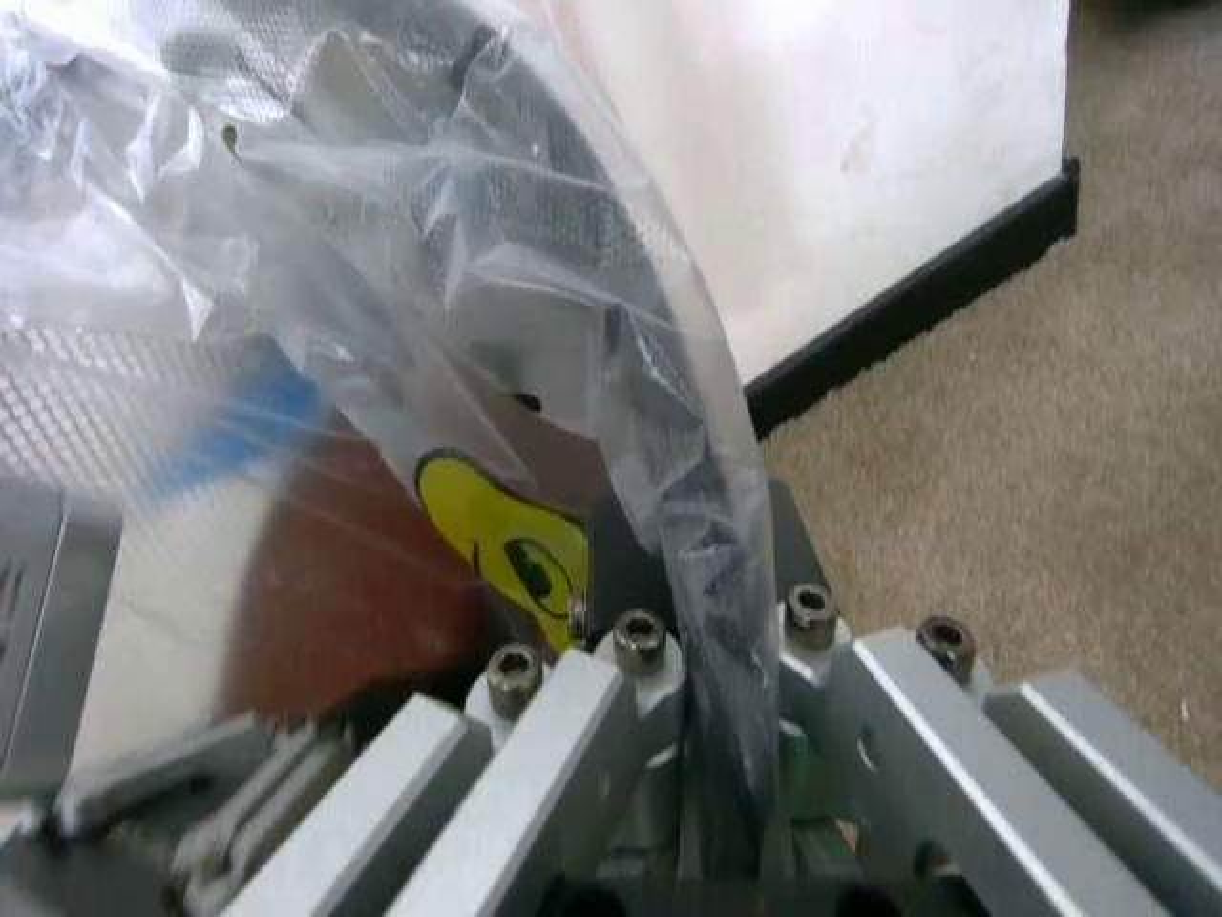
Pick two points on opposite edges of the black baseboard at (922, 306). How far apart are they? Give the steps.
True span ≈ 4.6 cm
Opposite edges: (904, 280), (934, 323)
Span in pixels = √((934 − 904)² + (323 − 280)²) = 52 px
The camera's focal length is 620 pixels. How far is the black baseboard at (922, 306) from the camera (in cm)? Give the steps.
Depth = focal length × true span ÷ span in pixels = 620 × 4.6 ÷ 52 = 54.8 cm
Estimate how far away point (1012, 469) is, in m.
0.46
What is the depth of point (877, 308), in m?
0.54
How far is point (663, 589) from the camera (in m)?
0.10
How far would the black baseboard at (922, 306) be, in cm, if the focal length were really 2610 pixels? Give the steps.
Depth = focal length × true span ÷ span in pixels = 2610 × 4.6 ÷ 52 = 230.9 cm
